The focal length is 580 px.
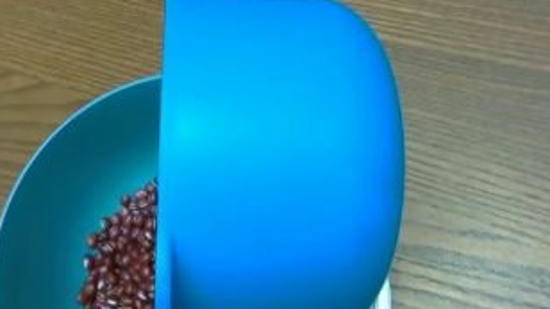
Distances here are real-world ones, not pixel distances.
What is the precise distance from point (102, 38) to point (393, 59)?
0.20 meters

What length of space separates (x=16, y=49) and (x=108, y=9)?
7.8 centimetres

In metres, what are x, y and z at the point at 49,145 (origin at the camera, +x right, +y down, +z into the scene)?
(-0.107, -0.004, 0.262)

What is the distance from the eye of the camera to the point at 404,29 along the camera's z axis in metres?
0.37

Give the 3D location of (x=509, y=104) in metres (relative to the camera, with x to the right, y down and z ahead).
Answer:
(0.126, -0.028, 0.343)

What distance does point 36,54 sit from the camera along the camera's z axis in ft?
1.36

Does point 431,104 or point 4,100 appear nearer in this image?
point 431,104

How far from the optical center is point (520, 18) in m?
0.36

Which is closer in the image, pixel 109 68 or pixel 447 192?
pixel 447 192

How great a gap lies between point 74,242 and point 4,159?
13.3 cm

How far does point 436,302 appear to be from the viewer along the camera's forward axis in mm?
312

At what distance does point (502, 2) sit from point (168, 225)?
32.8 centimetres

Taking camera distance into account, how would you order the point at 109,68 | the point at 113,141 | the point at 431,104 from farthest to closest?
the point at 109,68 > the point at 431,104 > the point at 113,141

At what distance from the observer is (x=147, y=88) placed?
0.27 metres

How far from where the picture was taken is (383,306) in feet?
0.96

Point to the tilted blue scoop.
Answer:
[279,156]

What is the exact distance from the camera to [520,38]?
0.36 meters

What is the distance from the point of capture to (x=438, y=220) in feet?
1.07
